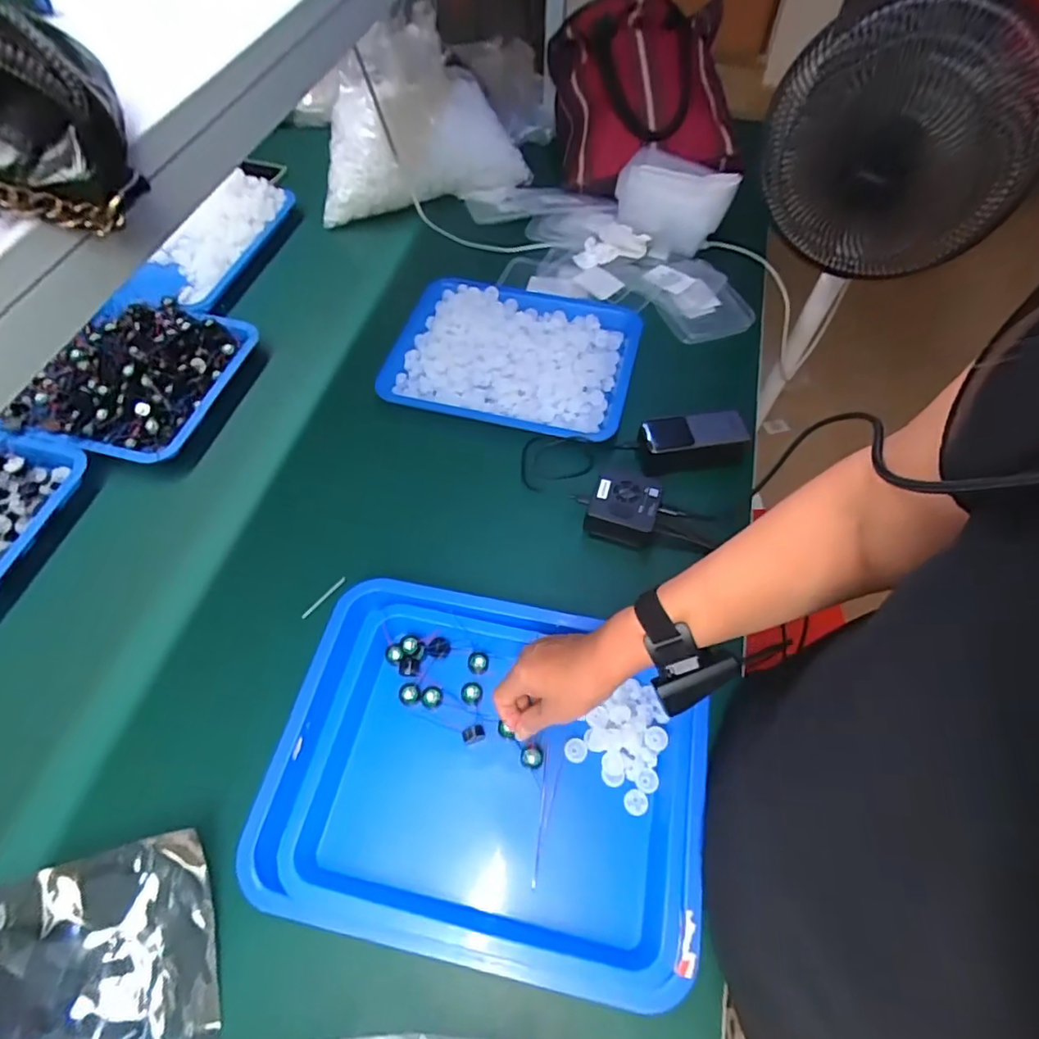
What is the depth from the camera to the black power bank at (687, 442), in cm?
69.4
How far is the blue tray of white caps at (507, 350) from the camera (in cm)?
77.2
